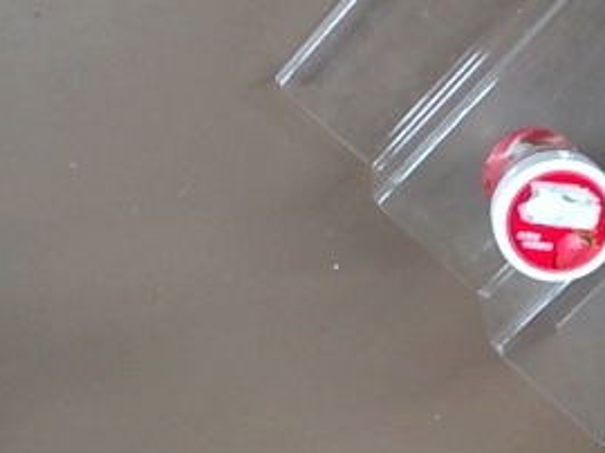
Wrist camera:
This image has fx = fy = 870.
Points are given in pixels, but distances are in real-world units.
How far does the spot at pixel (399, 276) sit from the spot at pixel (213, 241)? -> 0.120 meters
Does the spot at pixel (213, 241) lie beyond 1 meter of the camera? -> Nope
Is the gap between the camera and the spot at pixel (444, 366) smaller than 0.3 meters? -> Nope
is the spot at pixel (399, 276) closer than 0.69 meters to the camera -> Yep
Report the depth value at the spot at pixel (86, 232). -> 0.567 meters
